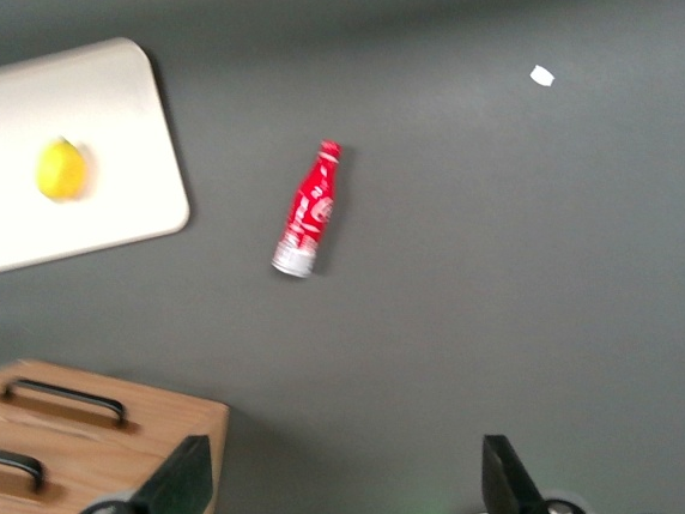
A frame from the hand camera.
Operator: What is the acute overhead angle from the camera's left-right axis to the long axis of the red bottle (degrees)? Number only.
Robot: 70
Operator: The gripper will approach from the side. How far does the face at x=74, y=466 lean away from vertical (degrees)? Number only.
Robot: 3
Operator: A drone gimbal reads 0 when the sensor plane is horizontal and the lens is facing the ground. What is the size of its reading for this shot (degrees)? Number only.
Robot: 8
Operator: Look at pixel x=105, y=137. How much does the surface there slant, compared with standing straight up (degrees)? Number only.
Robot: 90
